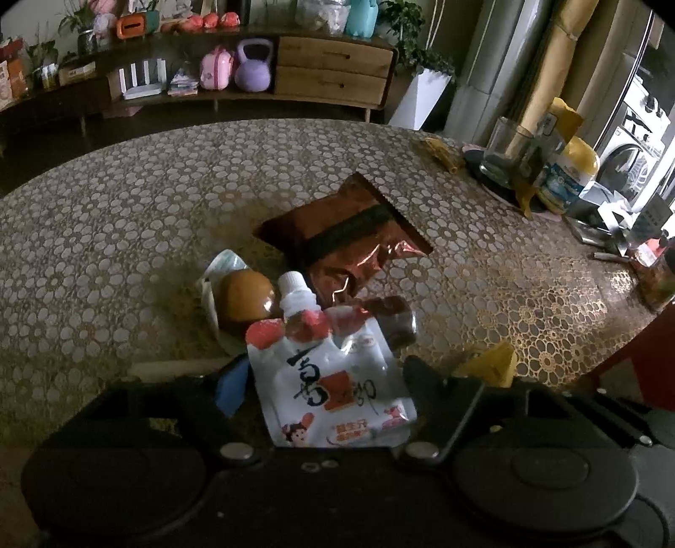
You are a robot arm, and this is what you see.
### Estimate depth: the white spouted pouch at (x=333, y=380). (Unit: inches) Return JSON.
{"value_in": 5.3}

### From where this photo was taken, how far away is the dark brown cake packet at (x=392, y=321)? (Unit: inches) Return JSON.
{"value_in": 7.0}

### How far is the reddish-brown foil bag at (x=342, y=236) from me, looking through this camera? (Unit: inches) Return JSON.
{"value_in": 7.6}

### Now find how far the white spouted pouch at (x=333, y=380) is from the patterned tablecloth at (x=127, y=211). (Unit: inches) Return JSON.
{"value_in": 9.1}

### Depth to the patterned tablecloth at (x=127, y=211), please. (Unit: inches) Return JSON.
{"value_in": 9.1}

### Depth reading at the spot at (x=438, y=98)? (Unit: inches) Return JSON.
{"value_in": 51.5}

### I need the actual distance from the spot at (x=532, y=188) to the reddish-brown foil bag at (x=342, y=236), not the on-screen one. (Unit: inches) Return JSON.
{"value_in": 10.8}

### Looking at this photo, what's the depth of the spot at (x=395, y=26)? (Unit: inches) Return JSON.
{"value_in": 42.4}

